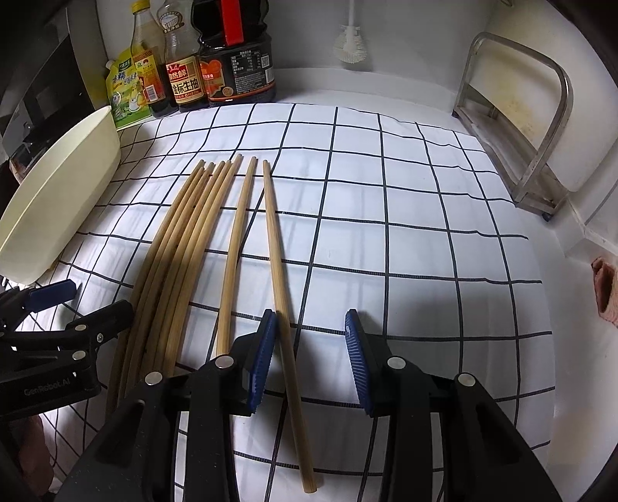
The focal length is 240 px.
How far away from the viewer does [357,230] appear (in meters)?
0.157

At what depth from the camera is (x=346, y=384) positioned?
0.110m

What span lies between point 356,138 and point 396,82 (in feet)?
0.634

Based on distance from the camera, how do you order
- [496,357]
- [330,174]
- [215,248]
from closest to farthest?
[496,357] < [215,248] < [330,174]

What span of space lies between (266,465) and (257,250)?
12.9cm

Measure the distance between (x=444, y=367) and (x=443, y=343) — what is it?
14 millimetres

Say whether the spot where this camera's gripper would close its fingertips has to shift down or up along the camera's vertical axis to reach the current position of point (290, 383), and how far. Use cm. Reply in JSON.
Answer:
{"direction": "down", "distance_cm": 2.4}

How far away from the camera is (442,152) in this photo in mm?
193

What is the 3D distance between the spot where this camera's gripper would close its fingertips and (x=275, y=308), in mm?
23

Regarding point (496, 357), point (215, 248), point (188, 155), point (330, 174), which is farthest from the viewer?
point (188, 155)

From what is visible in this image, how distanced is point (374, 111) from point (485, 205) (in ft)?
0.648

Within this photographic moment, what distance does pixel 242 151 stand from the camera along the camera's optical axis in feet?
0.681

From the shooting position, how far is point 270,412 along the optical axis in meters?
0.103

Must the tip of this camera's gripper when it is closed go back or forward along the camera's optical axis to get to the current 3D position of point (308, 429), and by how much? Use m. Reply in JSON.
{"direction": "back", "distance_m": 0.031}

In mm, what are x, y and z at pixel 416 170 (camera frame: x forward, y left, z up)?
(183, -93, 82)

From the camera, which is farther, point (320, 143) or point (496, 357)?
point (320, 143)

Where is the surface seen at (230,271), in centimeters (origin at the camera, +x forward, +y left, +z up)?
(14.1, 5.0, -0.5)

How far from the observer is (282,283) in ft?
0.454

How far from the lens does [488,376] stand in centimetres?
9.8

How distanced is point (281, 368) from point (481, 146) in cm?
29.3

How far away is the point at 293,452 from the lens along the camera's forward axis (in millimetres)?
91

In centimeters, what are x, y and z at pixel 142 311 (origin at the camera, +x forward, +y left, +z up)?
(12.6, 11.0, -3.1)

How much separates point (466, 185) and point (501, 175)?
0.200 ft

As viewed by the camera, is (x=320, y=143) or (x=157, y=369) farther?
(x=320, y=143)

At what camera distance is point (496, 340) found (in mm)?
107

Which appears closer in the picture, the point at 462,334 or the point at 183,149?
the point at 462,334

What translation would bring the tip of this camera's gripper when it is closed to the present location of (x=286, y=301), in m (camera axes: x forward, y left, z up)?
(0.005, 0.015, 0.015)
